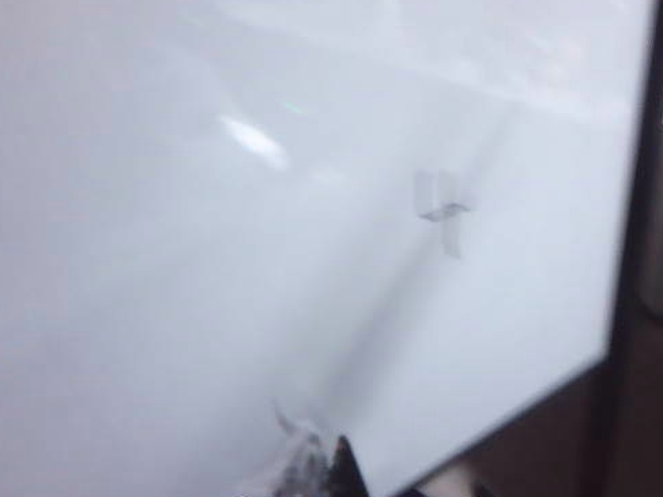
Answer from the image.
* **the whiteboard at (x=286, y=146) L/R:** left
* **camera depth of the whiteboard at (x=286, y=146):** 0.41 m
